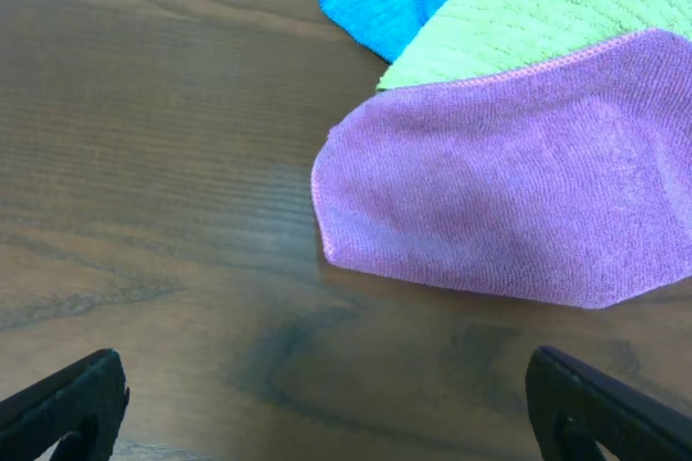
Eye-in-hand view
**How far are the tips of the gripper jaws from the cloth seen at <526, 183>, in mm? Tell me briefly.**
It measures 150 mm.

